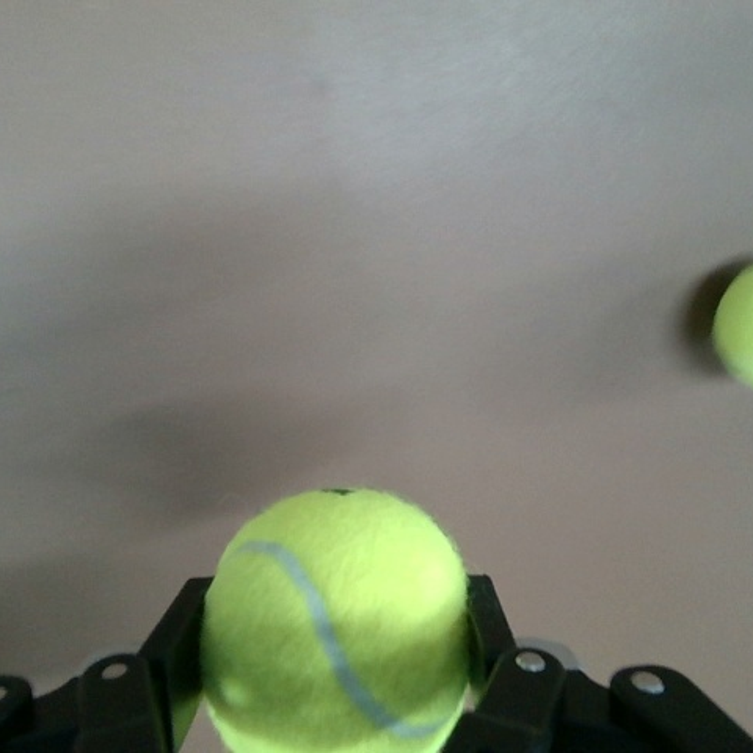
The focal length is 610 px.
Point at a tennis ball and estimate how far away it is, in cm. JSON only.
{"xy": [334, 639], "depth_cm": 11.5}
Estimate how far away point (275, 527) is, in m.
0.129
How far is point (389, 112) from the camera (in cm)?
27.0
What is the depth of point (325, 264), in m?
0.289
